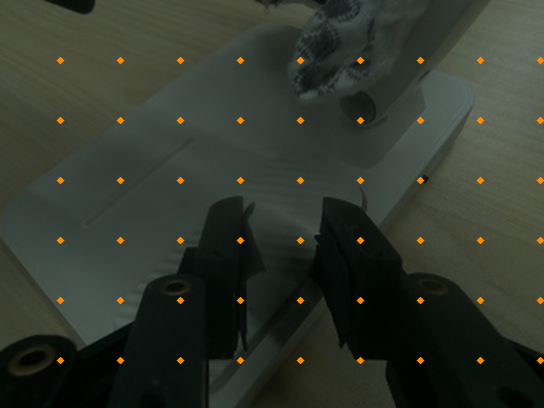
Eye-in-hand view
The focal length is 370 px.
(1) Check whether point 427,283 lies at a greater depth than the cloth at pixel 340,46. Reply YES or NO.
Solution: NO
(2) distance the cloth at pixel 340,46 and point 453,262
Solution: about 84 mm
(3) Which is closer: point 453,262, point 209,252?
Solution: point 209,252
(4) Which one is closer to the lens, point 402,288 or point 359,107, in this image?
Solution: point 402,288
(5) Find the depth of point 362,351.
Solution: about 75 mm
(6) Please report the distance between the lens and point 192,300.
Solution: about 64 mm
